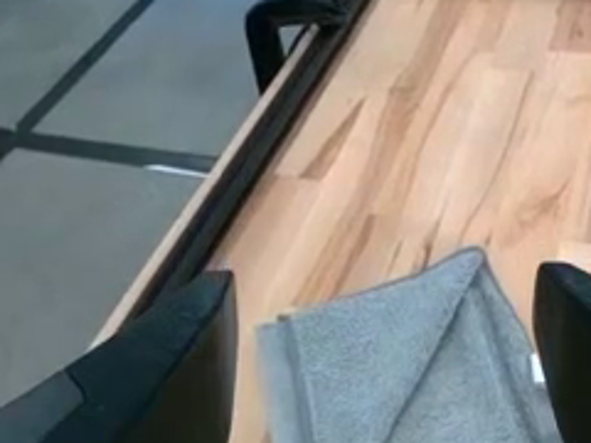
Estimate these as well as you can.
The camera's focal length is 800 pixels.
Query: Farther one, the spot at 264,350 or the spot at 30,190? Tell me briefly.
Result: That would be the spot at 30,190.
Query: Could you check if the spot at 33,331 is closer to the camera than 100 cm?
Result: no
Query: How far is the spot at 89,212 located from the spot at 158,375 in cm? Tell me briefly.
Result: roughly 193.4 cm
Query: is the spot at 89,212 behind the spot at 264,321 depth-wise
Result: yes
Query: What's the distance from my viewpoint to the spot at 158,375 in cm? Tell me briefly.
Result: 7.4 cm.
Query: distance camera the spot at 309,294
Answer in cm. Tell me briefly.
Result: Looks like 52.8 cm.
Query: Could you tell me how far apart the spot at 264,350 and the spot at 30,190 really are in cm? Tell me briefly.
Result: The distance is about 171.6 cm.
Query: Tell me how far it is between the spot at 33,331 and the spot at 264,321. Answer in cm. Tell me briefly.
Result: It's about 131.3 cm.
